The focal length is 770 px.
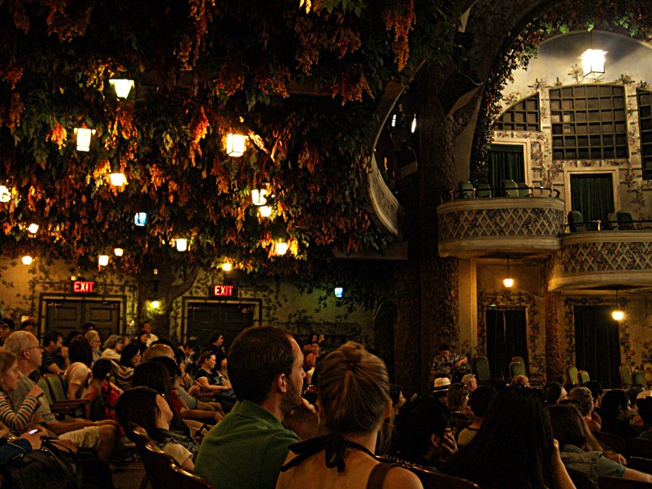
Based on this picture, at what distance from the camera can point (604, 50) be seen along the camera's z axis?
21525 millimetres

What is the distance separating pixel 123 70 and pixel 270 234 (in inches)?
290

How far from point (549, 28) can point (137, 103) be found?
41.0ft

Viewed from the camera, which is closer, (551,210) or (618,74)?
(551,210)

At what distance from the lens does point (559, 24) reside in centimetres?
1857

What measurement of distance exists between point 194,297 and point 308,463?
18.4m

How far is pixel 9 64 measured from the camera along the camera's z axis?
6.92 meters

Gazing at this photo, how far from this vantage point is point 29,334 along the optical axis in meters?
5.72

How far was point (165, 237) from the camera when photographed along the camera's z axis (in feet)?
54.2

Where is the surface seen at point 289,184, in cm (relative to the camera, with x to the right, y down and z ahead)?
(-54, -88, 1124)

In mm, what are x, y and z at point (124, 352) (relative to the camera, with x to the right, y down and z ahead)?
(-2162, 1158, 8214)

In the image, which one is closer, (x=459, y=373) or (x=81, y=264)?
(x=459, y=373)

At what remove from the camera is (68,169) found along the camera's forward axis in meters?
11.0

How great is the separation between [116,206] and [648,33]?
15253 millimetres

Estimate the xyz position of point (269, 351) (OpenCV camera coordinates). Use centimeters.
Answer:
(-20, 38, 270)

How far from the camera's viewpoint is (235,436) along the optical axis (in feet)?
8.76

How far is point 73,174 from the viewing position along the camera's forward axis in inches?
439

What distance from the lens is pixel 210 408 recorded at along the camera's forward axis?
845 centimetres

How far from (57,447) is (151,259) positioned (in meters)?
16.0

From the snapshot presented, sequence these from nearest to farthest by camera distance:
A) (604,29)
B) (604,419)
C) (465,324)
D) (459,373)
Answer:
1. (604,419)
2. (459,373)
3. (465,324)
4. (604,29)

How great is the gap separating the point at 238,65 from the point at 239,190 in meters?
5.46

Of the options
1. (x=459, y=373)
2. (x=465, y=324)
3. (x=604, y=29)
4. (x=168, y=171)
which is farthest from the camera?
(x=604, y=29)

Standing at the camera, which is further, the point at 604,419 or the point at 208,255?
the point at 208,255
